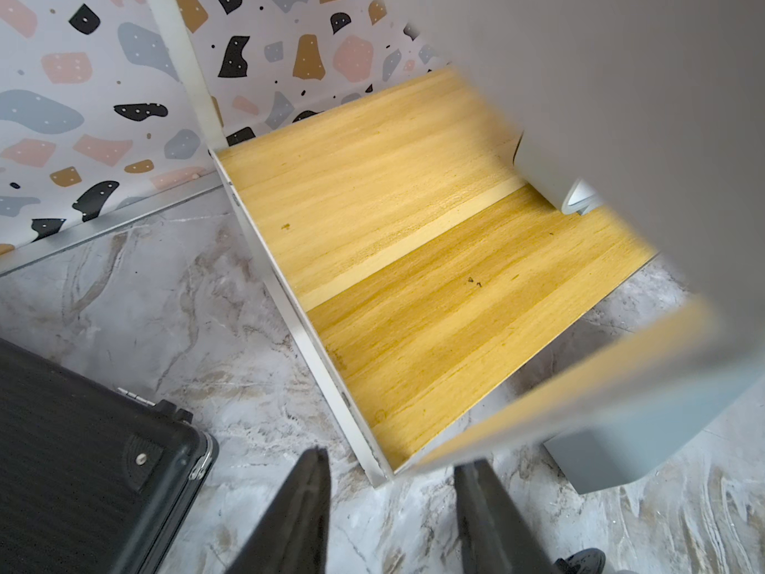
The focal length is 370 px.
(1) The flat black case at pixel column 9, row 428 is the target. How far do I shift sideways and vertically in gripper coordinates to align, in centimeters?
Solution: 24.2 centimeters left, then 10.9 centimeters down
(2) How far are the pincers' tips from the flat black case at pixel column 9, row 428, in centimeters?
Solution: around 28.4 centimeters
